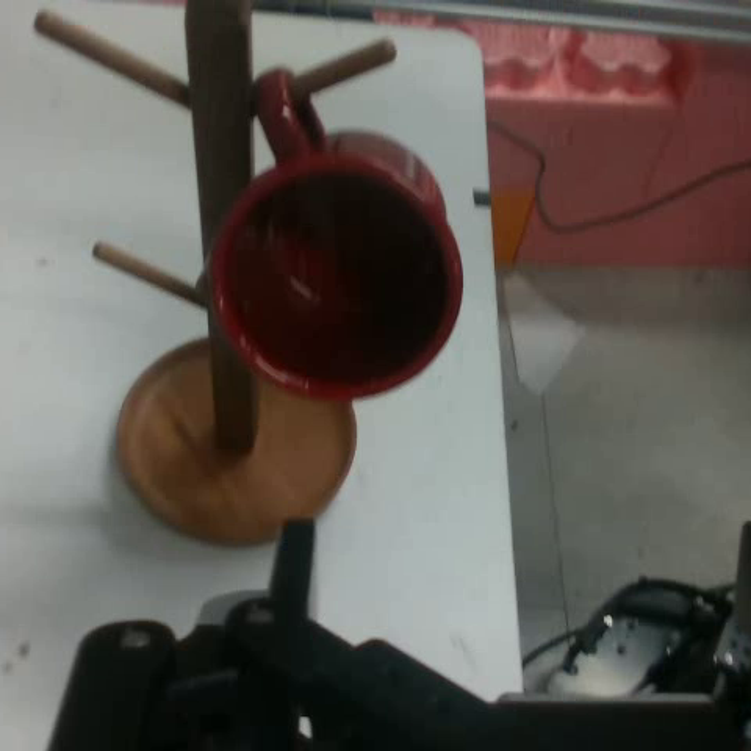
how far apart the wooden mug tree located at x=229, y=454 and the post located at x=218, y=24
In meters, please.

Around 0.310 m

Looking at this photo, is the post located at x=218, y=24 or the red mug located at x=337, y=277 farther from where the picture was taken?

The red mug

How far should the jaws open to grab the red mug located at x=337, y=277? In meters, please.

Around 0.091 m

